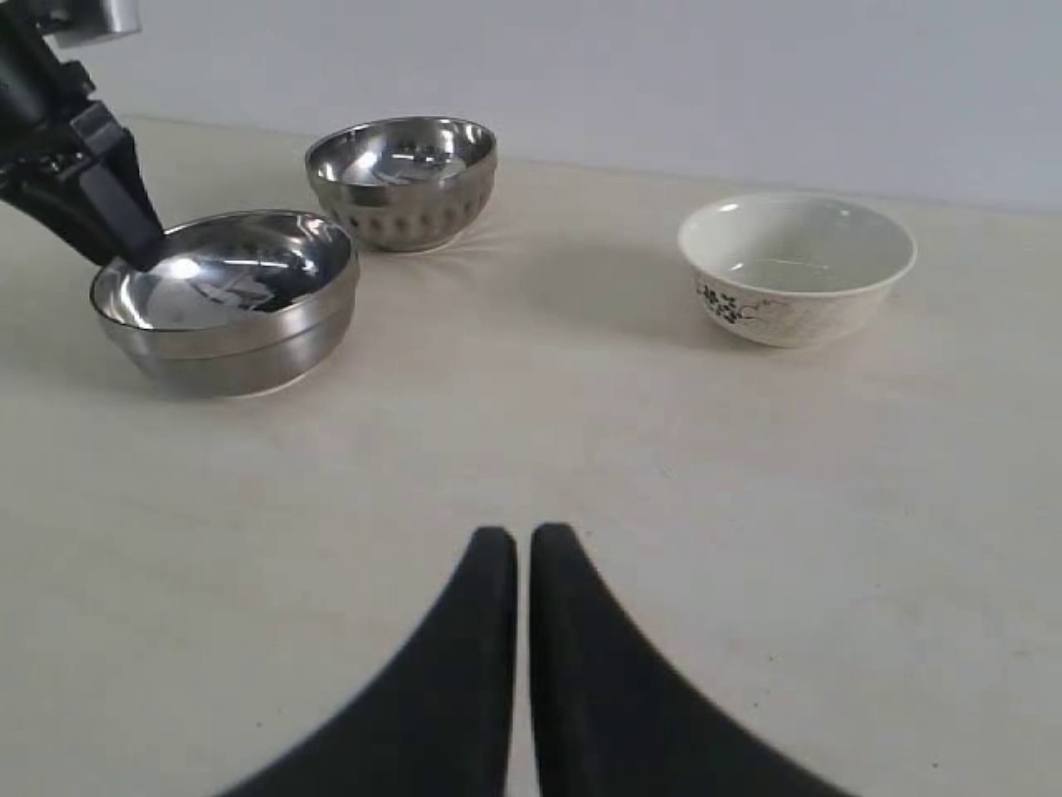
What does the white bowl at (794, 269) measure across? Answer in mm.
107 millimetres
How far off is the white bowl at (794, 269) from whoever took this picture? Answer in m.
0.515 metres
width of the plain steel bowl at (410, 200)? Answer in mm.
121 millimetres
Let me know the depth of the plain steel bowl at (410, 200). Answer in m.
0.536 metres
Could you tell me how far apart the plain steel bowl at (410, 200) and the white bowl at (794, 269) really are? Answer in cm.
24.9 centimetres
